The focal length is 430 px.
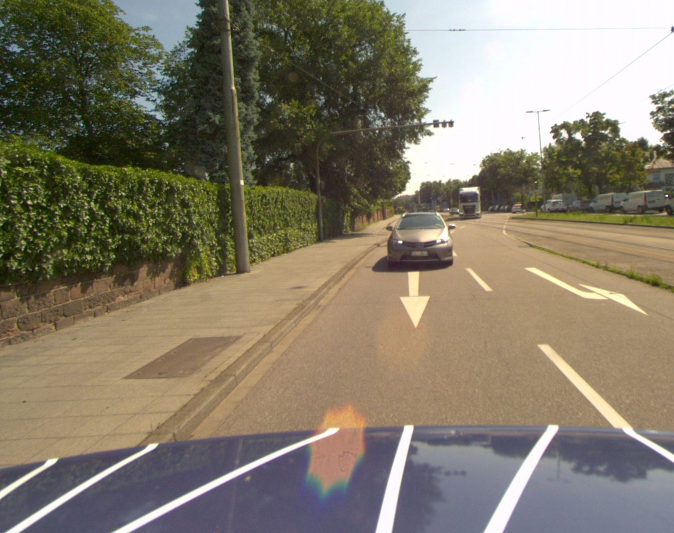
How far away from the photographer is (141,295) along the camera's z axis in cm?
848

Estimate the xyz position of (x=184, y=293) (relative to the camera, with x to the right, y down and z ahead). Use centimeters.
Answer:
(-302, 51, 968)

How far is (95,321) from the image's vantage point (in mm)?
7375

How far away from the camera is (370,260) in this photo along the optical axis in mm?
14569

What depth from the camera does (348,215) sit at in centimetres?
2963

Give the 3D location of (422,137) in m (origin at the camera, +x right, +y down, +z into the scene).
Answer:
(5.93, -8.76, 27.76)

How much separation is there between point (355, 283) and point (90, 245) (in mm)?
5185

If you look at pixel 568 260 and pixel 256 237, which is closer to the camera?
pixel 568 260

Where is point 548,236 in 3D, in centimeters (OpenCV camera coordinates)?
(1011, -134, 1889)

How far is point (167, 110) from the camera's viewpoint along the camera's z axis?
918 inches

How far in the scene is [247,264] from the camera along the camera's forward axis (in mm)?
12837

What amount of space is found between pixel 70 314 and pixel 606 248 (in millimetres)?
14078

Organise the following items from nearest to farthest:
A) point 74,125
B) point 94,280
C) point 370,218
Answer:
1. point 94,280
2. point 74,125
3. point 370,218

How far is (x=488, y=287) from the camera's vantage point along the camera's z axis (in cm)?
845

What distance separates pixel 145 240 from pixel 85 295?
124 centimetres

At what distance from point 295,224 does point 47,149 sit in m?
10.2

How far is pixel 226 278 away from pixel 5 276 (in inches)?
196

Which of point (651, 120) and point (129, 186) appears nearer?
point (129, 186)

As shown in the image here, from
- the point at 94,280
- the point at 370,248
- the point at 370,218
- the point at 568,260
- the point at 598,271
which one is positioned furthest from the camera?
the point at 370,218

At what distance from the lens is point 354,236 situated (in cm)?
2676

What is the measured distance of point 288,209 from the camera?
53.6ft

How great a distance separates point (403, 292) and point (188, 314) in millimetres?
3868

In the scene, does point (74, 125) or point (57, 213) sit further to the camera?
point (74, 125)
